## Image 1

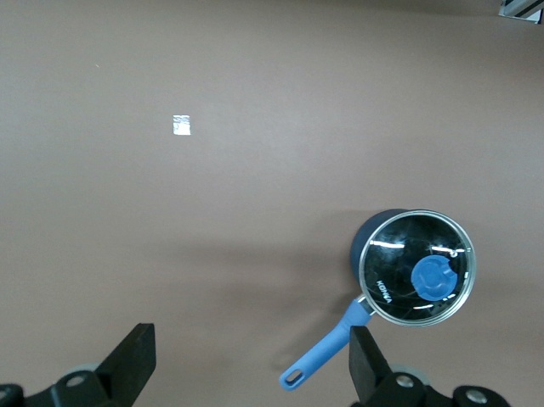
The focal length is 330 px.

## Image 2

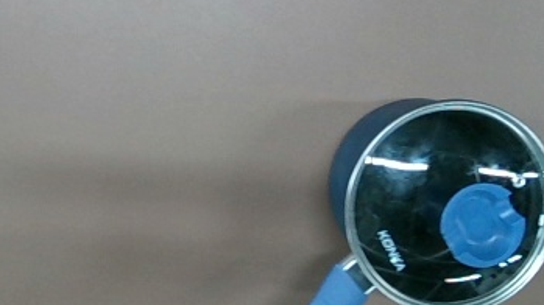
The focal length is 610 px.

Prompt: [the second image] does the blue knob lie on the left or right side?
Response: Right.

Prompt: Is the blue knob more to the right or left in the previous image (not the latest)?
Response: Right.

